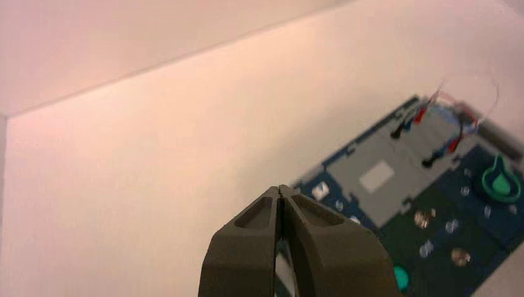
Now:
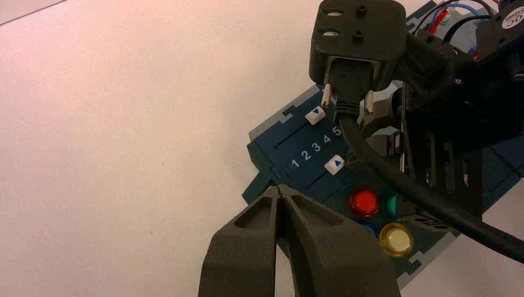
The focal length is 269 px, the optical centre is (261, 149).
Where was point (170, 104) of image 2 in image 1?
[192, 174]
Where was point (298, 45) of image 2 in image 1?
[304, 125]
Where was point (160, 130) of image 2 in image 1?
[181, 197]
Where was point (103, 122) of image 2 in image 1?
[131, 187]
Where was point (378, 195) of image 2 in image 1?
hidden
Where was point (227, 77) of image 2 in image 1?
[242, 151]
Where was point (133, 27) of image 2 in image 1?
[164, 106]
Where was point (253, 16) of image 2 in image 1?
[266, 99]
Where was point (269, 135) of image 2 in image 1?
hidden
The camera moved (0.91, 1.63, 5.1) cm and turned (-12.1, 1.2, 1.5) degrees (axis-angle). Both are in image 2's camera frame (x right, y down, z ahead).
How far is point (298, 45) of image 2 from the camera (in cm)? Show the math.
Same point in image 1: (304, 125)
Lens distortion: small
Corrected for the turn = (304, 125) rotated by (12.1, -1.2, -1.5) degrees = (299, 65)
Shift in y = 65 − 45 = 20 px
Pixels from centre = 65 − 149 = -84 px
Depth = (focal length × move down − pixels from centre × move ahead) / shift = (269 × 1.63 − (-84) × 5.1) / 20 = (438.47 − (-428.4)) / 20 = 866.87 / 20 = 43.3 cm
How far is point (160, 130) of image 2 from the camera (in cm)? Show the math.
Same point in image 1: (181, 197)
Lens distortion: small
Corrected for the turn = (181, 197) rotated by (12.1, -1.2, -1.5) degrees = (177, 142)
Shift in x = 177 − 160 = 17 px
Pixels from centre = 177 − 261 = -84 px
Depth = (focal length × move right − pixels from centre × move ahead) / shift = (269 × 0.91 − (-84) × 5.1) / 17 = (244.79 − (-428.4)) / 17 = 673.19 / 17 = 39.6 cm
